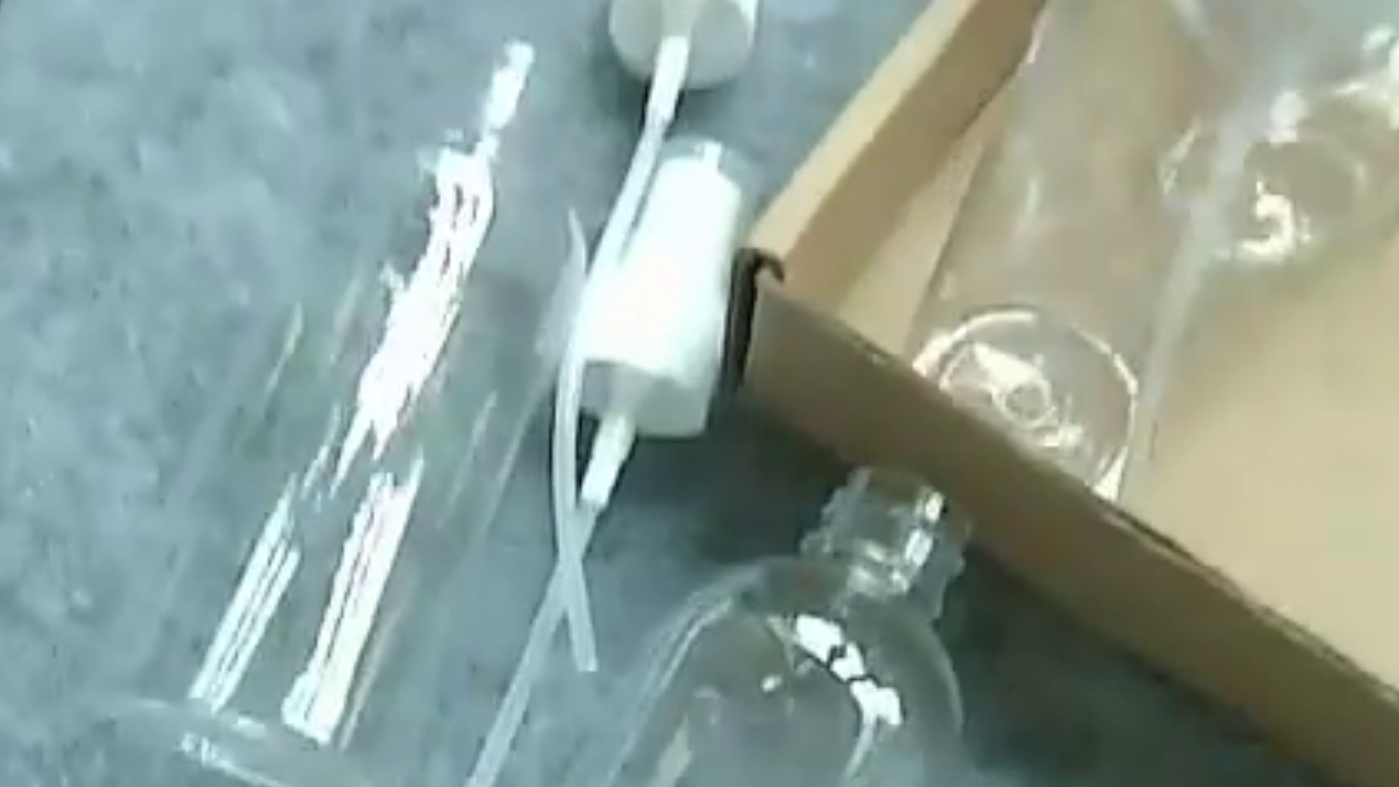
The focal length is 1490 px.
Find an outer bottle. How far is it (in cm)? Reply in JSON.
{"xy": [335, 497], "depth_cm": 21.8}
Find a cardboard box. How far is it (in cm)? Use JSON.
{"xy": [1380, 534], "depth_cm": 21.3}
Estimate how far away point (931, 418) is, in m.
0.184
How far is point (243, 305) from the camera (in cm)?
22.9
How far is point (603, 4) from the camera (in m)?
0.248
